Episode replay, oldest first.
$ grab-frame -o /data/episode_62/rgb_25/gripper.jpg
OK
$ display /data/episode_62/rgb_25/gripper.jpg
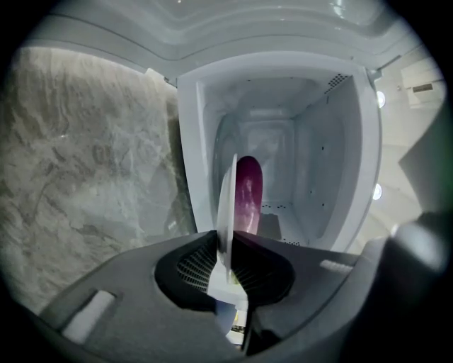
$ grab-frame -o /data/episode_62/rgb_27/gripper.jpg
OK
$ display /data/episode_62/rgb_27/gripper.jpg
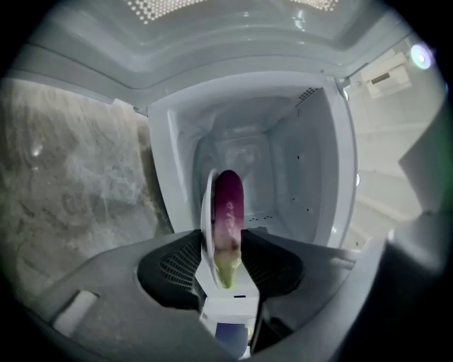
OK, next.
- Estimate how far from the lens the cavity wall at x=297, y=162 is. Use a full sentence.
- The range from the camera to the cavity wall at x=297, y=162 is 0.208 m.
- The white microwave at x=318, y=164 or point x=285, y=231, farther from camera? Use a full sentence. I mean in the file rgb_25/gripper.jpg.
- Checking the white microwave at x=318, y=164 against point x=285, y=231, the farther from the camera turns out to be point x=285, y=231.
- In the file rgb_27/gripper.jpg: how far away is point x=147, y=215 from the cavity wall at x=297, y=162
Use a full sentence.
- Going straight from the cavity wall at x=297, y=162 to point x=147, y=215 covers 0.279 m.
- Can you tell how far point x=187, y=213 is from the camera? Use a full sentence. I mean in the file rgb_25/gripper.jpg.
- In camera coordinates, point x=187, y=213 has a depth of 0.149 m.
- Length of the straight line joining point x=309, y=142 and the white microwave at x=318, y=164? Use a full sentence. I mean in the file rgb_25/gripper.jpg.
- The real-world distance between point x=309, y=142 and the white microwave at x=318, y=164 is approximately 0.067 m.
